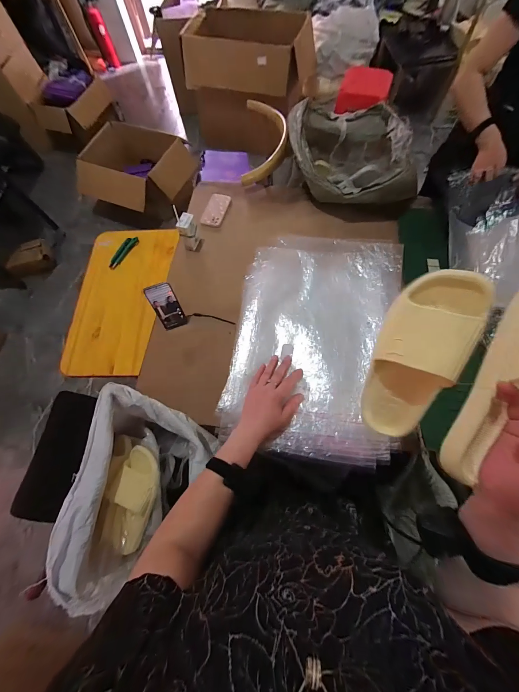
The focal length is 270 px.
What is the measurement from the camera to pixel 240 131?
2310 mm

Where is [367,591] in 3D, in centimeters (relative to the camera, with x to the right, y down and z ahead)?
(9.3, 21.0, 22.8)

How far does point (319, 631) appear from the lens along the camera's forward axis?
8.05 inches

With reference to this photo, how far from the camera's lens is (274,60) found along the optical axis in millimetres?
1704

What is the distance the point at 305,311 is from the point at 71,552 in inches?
26.74

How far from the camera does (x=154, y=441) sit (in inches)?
29.23

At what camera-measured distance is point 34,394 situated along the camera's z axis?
4.758ft

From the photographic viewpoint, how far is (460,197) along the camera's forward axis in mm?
853

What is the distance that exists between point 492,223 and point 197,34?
88.65 inches

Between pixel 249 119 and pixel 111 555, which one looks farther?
pixel 249 119

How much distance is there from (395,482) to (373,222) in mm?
946

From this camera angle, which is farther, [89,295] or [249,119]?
[249,119]

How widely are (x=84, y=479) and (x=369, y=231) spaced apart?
1.215 metres

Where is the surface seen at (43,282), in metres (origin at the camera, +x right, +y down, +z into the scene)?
(-1.448, -0.426, 1.781)

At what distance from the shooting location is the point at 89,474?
0.575 meters

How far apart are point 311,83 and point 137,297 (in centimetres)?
230.4

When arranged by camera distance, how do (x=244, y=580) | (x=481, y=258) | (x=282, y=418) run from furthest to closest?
(x=481, y=258), (x=282, y=418), (x=244, y=580)

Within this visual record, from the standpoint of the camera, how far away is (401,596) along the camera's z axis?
0.226 metres

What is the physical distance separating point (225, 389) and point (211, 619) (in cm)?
35.7

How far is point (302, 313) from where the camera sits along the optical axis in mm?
592

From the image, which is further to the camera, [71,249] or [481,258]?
[71,249]

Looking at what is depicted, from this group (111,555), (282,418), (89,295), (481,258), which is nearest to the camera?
(282,418)

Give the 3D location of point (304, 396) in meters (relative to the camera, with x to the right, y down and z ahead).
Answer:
(0.090, 0.100, 0.525)
